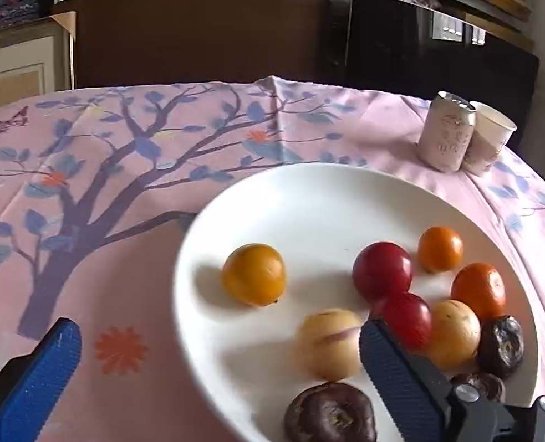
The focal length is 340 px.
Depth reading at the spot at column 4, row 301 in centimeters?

17.5 cm

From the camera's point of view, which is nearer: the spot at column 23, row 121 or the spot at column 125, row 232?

the spot at column 125, row 232

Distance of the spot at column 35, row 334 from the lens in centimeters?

16.6 cm

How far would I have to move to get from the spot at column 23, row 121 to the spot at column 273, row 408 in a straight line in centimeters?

47.4 cm

